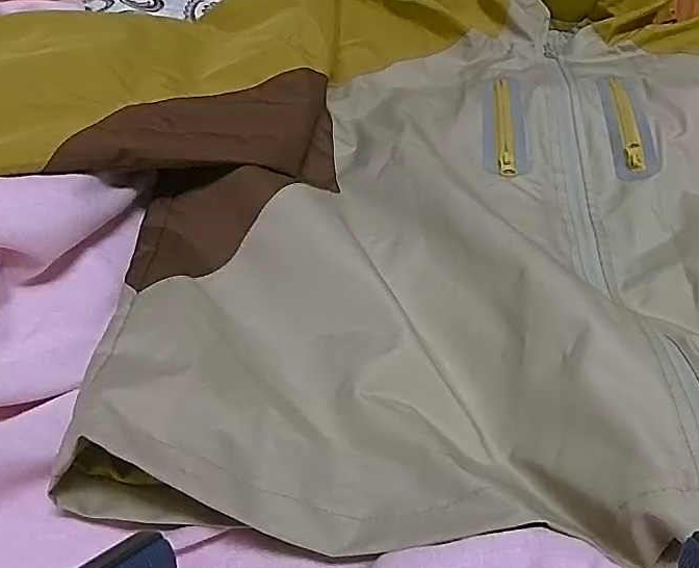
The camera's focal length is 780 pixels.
Need depth of point [310, 5] from the camera.
Answer: Approx. 0.603 meters
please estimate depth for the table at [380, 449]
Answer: No table visible
How far are point [593, 96] and point [405, 328] from each other?
Answer: Approx. 0.342 meters
Please verify whether the lens is less than 0.6 meters from the jacket at [523, 279]. (Y/N)
Answer: Y
